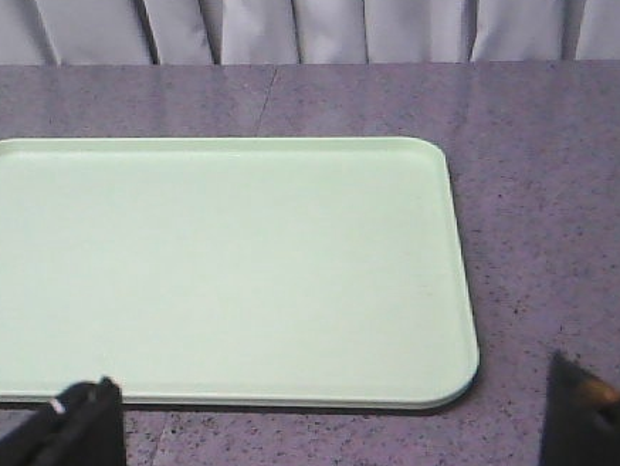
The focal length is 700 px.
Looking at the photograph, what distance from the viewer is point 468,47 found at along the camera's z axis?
0.695m

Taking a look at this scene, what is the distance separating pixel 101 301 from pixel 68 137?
0.235m

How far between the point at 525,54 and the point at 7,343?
53.8cm

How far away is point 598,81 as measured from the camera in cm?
64.7

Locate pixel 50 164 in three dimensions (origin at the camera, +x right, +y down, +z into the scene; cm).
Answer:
(-20.7, -5.5, 56.1)

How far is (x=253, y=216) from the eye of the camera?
48.9 centimetres

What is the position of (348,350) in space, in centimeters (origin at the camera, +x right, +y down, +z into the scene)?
(2.1, 6.4, 38.4)

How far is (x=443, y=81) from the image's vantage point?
666mm

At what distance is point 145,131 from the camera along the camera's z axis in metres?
0.607

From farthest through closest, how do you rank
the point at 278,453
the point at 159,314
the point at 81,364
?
the point at 159,314
the point at 81,364
the point at 278,453

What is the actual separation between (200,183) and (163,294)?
12.2 centimetres

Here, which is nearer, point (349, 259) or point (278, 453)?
point (278, 453)

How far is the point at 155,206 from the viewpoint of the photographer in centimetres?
50.3

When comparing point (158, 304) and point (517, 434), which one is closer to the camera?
point (517, 434)

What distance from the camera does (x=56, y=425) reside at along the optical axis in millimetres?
96

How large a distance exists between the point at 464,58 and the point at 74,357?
0.485 m

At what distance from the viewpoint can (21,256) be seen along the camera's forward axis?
1.523 ft

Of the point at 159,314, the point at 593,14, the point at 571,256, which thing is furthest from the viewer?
the point at 593,14

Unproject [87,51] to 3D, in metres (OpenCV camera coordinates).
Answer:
(-0.230, -0.187, 0.727)

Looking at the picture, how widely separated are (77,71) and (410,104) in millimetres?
346

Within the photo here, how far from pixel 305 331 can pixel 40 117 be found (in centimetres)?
38.0

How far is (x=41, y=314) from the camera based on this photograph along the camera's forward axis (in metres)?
0.419
